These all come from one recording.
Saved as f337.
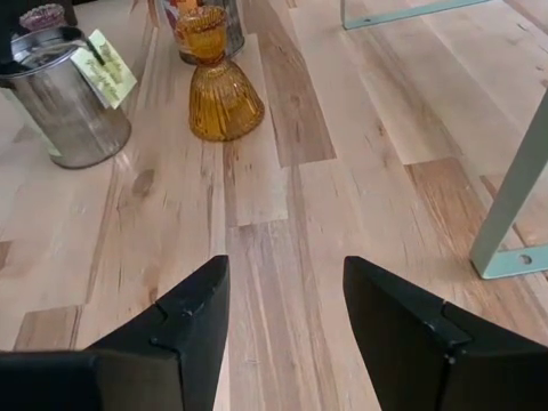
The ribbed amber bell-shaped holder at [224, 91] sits 30.3 cm from the camera.
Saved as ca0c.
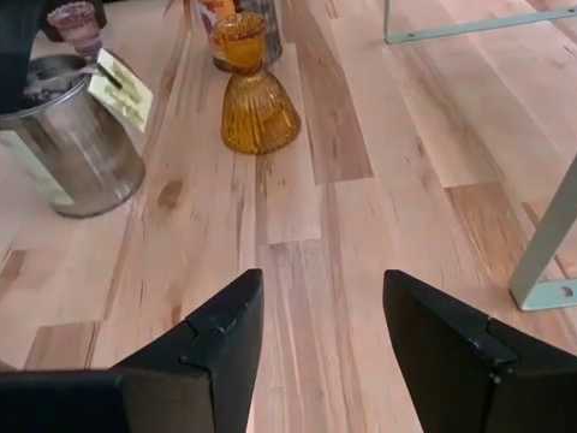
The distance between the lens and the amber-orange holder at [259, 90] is 30.5 cm.
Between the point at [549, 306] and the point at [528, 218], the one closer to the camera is the point at [549, 306].
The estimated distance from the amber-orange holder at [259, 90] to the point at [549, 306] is 24.0 cm.
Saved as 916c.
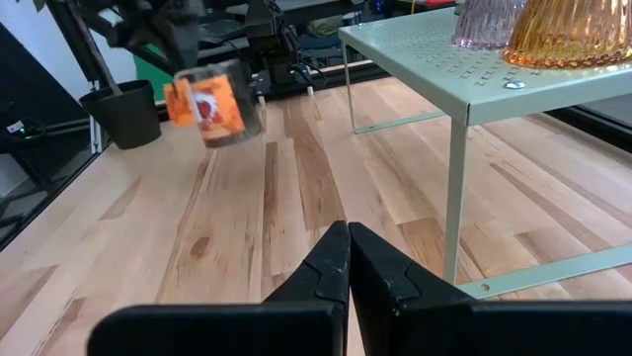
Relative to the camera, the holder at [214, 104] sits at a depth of 35.4 cm.
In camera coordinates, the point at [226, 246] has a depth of 32.6 cm.
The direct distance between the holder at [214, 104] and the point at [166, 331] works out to 35.0 cm.
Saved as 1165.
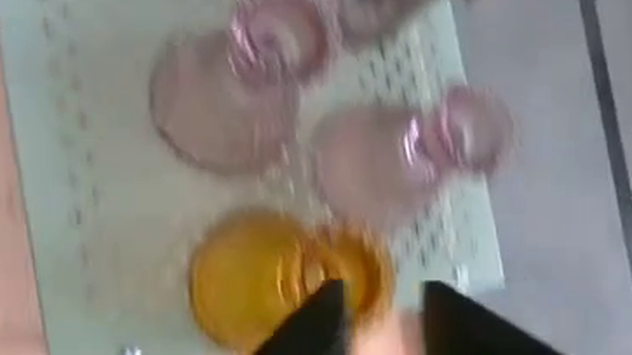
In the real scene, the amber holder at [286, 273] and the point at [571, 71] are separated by 180.1 cm, point to point.
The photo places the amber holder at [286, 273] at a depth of 22.0 cm.
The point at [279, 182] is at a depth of 27.4 cm.
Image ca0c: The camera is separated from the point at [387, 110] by 33.8 cm.
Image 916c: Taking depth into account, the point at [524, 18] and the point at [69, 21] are 69.5 cm apart.
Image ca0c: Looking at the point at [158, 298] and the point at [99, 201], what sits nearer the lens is the point at [158, 298].
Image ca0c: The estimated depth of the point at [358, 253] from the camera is 24.5 cm.
